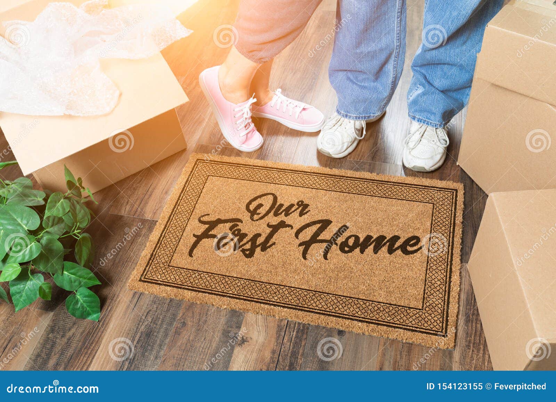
How wide is the white sneaker at [341, 136], for grasping purposes in meters? Tell me briefly. Answer: Looks like 0.11 m.
Tell me the actual length of the coir doormat at [312, 246]. Use meters. Answer in a sentence. Answer: That's around 0.70 m.
So how long's the pink sneaker at [231, 114] in meters? Answer in a sentence. Answer: I'd guess 0.25 m.
